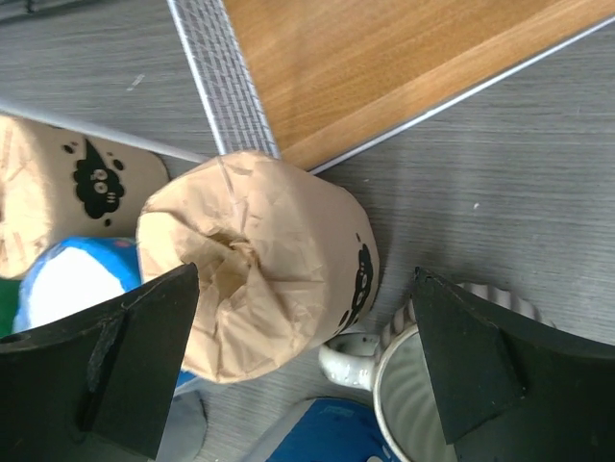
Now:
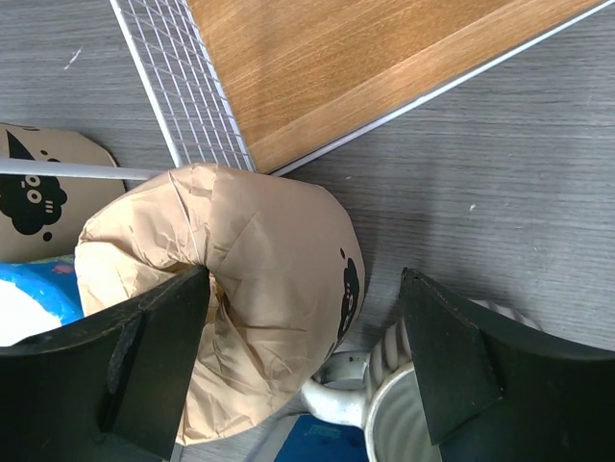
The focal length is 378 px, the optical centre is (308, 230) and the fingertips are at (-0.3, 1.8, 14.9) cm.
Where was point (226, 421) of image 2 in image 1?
[253, 363]
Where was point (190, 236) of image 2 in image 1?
[232, 207]
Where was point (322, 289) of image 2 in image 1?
[338, 256]
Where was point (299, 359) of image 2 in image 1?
[317, 307]
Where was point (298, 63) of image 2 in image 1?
[325, 82]
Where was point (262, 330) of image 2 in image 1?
[288, 282]
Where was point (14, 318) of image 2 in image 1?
[83, 279]
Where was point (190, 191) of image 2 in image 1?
[235, 171]
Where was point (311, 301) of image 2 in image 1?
[329, 259]
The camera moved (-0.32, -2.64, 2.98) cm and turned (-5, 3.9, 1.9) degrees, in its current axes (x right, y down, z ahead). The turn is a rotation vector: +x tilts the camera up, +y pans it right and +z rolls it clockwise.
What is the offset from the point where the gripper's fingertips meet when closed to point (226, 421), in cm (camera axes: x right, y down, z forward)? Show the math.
Same point in image 1: (253, 363)
Lens distortion: small
Corrected for the turn = (253, 363) rotated by (5, -3.9, -1.9) degrees = (232, 330)
Parallax in y = 330 - 421 = -91 px
Pixels from centre = 330 - 230 = 100 px
Depth = (focal length * move down - pixels from centre * move ahead) / parallax = (378 * (-2.64) - 100 * 2.98) / (-91) = (-997.92 - 298) / (-91) = -1295.92 / (-91) = 14.2 cm
Right of the camera = (x - centre x) * depth / focal length = (226 - 308) * 14.2 / 378 = -3.1 cm
Down from the camera = (y - centre y) * depth / focal length = (421 - 230) * 14.2 / 378 = 7.2 cm
Offset = (right, down, depth) - fingertips = (-3.1, 7.2, 14.2) - (-0.3, 1.8, 14.9) = (-2.8, 5.4, -0.7) cm
Is that point where the fingertips would close? no
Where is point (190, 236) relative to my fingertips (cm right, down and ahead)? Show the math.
Same point in image 1: (232, 207)
Lens distortion: small
Corrected for the turn = (232, 207) rotated by (5, -3.9, -1.9) degrees = (203, 176)
Parallax in y = 176 - 236 = -60 px
Pixels from centre = 176 - 230 = -54 px
Depth = (focal length * move down - pixels from centre * move ahead) / parallax = (378 * (-2.64) - (-54) * 2.98) / (-60) = (-997.92 - (-160.92)) / (-60) = -837 / (-60) = 13.9 cm
Right of the camera = (x - centre x) * depth / focal length = (190 - 308) * 13.9 / 378 = -4.3 cm
Down from the camera = (y - centre y) * depth / focal length = (236 - 230) * 13.9 / 378 = 0.2 cm
Offset = (right, down, depth) - fingertips = (-4.3, 0.2, 13.9) - (-0.3, 1.8, 14.9) = (-4.0, -1.6, -1.0) cm
Is that point where the fingertips would close? maybe
